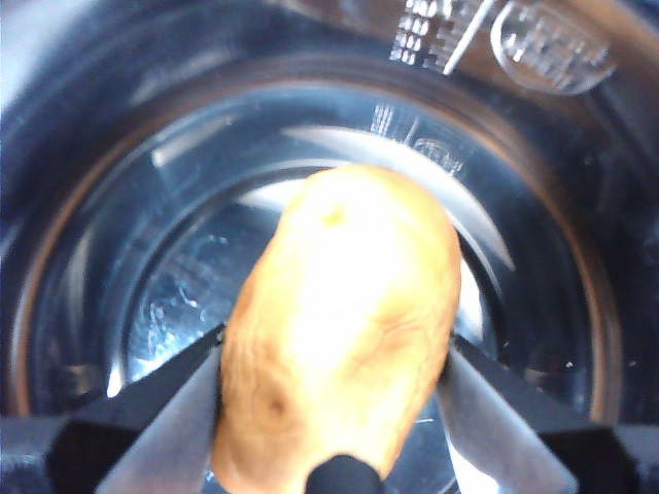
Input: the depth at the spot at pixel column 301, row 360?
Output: Approximately 94 mm
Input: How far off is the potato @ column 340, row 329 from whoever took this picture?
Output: Approximately 94 mm
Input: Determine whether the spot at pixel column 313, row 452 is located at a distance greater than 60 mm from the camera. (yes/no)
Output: Yes
